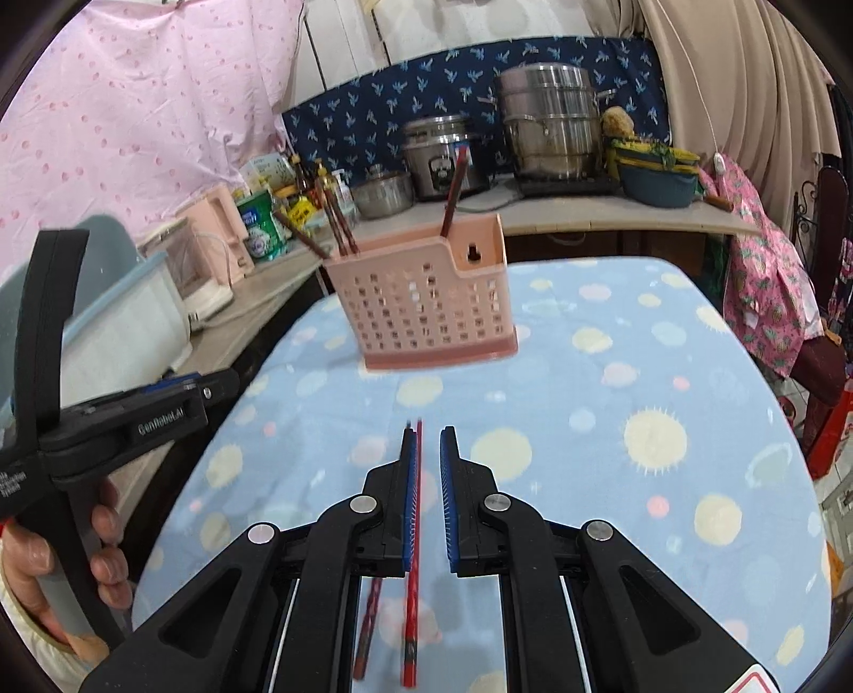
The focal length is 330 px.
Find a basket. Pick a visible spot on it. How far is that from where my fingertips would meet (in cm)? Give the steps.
Where the fingertips would meet: at (431, 449), depth ≈ 12.9 cm
Basket: at (425, 299), depth ≈ 33.0 cm
Ahead = object depth - fingertip depth = 33.0 - 12.9 = 20.1 cm
Right of the fingertips ≈ -0.5 cm
Down from the fingertips ≈ -9.6 cm
Total distance = √(ahead² + right² + down²) = √(20.1² + (-0.5)² + (-9.6)²) = 22.3 cm
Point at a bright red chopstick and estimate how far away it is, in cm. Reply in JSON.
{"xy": [410, 636], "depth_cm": 16.3}
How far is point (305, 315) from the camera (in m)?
0.589
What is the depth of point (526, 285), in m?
0.479
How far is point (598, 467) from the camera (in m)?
0.230
